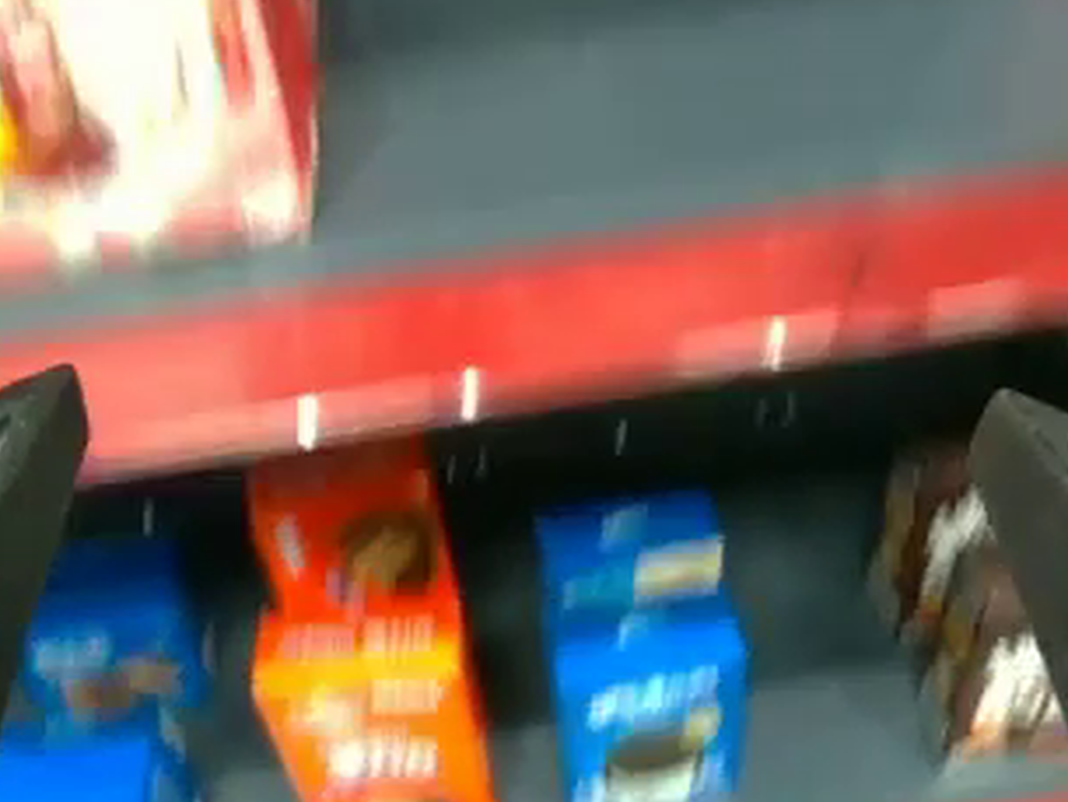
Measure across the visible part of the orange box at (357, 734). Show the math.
Physical size ≈ 10.3 cm
Edge pixels: (275, 741), (481, 725)
Size in pixels = √((481 − 275)² + (741 − 725)²) = 207 px
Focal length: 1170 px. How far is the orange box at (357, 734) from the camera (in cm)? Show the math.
Distance = focal length × physical size ÷ size in pixels = 1170 × 10.3 ÷ 207 = 58.2 cm
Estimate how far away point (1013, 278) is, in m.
0.351
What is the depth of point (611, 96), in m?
0.399
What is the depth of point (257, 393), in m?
0.351
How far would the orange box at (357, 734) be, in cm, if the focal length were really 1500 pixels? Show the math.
Distance = focal length × physical size ÷ size in pixels = 1500 × 10.3 ÷ 207 = 74.6 cm
